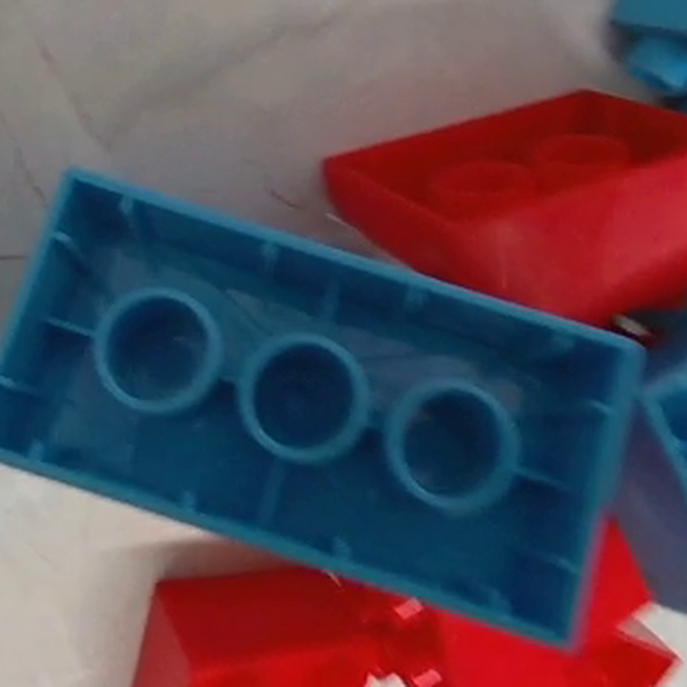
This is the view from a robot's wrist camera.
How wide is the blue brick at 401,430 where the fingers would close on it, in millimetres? About 30 millimetres.
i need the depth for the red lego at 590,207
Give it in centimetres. About 10.3 centimetres.
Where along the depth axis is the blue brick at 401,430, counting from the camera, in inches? About 3.5 inches.
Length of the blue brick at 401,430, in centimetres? About 6.3 centimetres.
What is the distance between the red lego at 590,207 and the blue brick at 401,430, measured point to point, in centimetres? About 3.7 centimetres.
